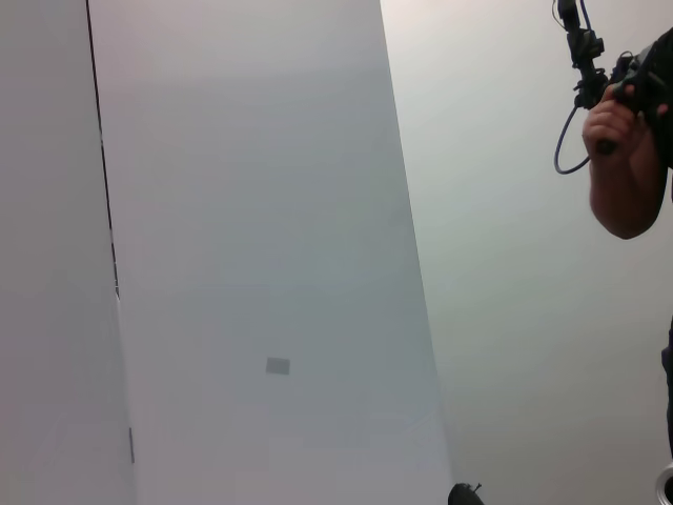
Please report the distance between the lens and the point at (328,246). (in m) 0.837 metres.
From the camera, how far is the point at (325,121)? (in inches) 33.6 inches, roughly.
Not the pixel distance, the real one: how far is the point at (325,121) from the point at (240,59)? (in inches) The distance is about 5.6 inches.
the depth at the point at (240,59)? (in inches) About 34.0 inches from the camera.
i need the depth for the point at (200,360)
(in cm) The camera is 82.3 centimetres from the point at (200,360).
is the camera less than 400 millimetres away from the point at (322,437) Nope.
